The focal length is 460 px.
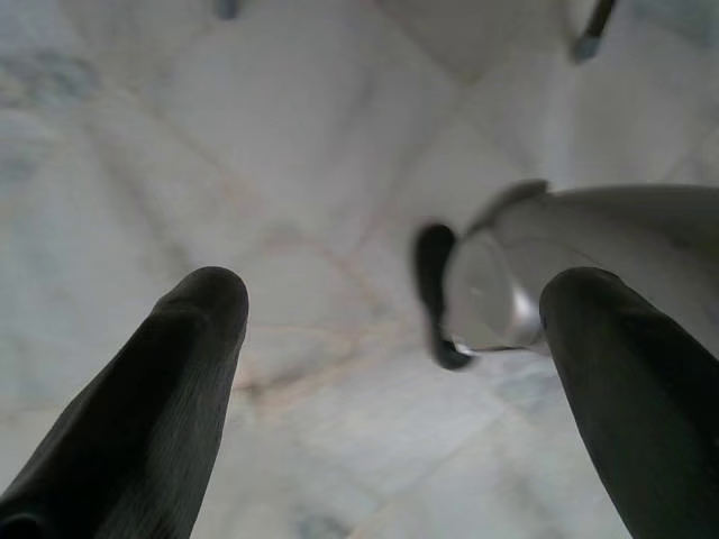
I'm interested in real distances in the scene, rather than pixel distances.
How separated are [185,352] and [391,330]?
550mm

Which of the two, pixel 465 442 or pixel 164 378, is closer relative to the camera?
pixel 164 378

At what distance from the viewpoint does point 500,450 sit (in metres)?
0.629

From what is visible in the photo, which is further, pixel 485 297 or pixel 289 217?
pixel 289 217

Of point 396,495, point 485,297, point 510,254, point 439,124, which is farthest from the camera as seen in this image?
point 396,495

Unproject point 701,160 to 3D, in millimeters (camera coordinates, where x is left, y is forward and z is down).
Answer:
(-430, 579, -139)

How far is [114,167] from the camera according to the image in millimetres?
598

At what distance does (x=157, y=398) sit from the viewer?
6.1 cm

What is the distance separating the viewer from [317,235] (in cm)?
60.0

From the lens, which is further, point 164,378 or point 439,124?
point 439,124

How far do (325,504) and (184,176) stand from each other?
0.488 m

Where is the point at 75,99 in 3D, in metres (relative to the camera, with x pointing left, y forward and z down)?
(0.373, 0.590, -0.220)

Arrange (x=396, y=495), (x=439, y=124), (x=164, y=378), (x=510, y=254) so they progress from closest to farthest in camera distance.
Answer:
1. (x=164, y=378)
2. (x=510, y=254)
3. (x=439, y=124)
4. (x=396, y=495)

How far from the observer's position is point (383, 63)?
22.58 inches

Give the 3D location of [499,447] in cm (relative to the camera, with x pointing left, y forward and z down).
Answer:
(-18.7, 62.8, 24.6)

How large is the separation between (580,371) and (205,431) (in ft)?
0.227

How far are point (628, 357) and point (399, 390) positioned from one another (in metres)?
0.569

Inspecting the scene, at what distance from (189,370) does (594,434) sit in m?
0.071

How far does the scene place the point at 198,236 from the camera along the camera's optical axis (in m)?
0.606

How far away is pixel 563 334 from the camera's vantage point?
0.095m

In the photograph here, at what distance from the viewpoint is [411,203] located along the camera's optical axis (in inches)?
23.30

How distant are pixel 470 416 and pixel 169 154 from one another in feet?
1.743

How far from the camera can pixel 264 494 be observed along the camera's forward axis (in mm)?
639
